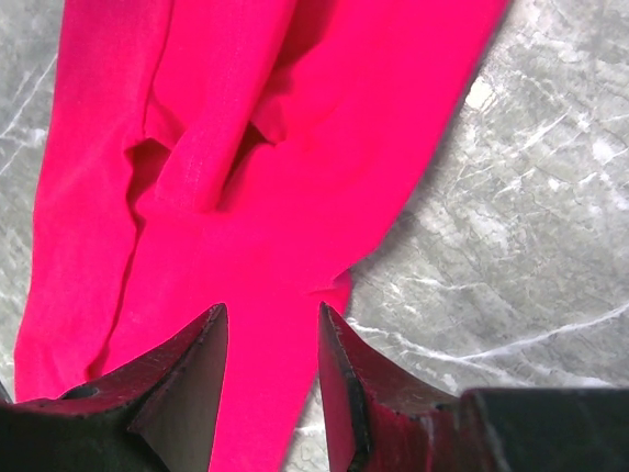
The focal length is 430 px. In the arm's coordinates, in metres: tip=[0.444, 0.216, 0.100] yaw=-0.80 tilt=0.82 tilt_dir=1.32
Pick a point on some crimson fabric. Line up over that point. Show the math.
Crimson fabric: pixel (239, 147)
Going straight down, the gripper lands at: (336, 280)
Error right in the image: about -0.053 m
Error up in the image: about 0.060 m
Image right, in the arm's axes = (cos(yaw), sin(yaw)) = (cos(-0.80), sin(-0.80)) = (0.697, -0.717)
Image up, in the arm's axes = (-sin(yaw), cos(yaw)) = (0.717, 0.697)
Move = error right * image right + error up * image up = -0.053 * (0.697, -0.717) + 0.060 * (0.717, 0.697) = (0.006, 0.080) m
Target = tip + move = (0.444, 0.216) + (0.006, 0.080) = (0.450, 0.296) m
Length of the move = sqrt(0.006^2 + 0.080^2) = 0.080 m
Lined up before the move (within 0.02 m)? 0.080 >= 0.02, so no
